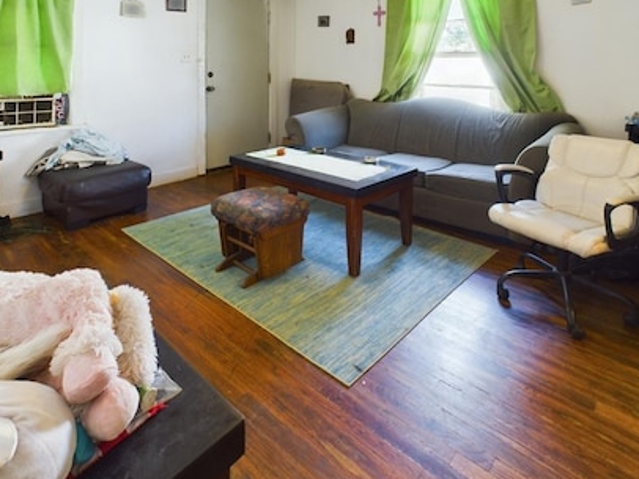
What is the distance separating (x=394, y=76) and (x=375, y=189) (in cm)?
227

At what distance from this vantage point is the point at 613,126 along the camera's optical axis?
3.60m

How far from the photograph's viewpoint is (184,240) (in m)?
3.35

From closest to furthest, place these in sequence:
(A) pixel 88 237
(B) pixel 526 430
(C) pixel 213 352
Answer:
1. (B) pixel 526 430
2. (C) pixel 213 352
3. (A) pixel 88 237

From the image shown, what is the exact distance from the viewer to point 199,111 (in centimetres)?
495

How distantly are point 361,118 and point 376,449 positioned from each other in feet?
12.1

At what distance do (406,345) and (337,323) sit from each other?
0.36 metres

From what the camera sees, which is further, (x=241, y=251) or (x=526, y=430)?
(x=241, y=251)

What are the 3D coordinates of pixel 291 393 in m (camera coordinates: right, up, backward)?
(-0.11, -0.60, -1.85)

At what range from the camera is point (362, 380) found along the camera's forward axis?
193 centimetres

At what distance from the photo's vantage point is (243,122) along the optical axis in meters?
5.46

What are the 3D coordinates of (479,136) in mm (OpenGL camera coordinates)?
(1319, 850, -3887)

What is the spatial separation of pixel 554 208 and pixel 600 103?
1543mm

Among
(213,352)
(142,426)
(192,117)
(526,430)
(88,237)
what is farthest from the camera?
(192,117)

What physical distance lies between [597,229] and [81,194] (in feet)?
11.0

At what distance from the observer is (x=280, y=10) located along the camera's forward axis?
5493mm

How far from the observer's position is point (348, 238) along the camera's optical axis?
9.13 ft

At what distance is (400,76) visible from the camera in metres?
4.59

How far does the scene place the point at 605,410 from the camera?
176 centimetres

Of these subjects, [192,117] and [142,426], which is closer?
[142,426]

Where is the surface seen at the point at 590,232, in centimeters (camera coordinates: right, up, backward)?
(132, 3, -228)

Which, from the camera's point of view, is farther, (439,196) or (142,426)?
(439,196)

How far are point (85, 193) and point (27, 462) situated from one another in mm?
3445
